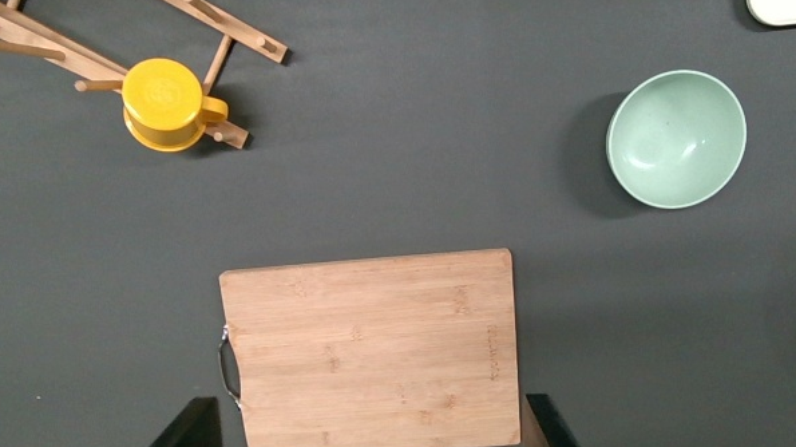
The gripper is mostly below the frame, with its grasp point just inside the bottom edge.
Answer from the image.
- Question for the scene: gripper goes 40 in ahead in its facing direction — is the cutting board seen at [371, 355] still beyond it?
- No
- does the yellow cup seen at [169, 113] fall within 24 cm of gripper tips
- No
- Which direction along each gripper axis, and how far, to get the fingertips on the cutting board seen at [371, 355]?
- You'd move 32 mm left, 117 mm down and 429 mm forward.
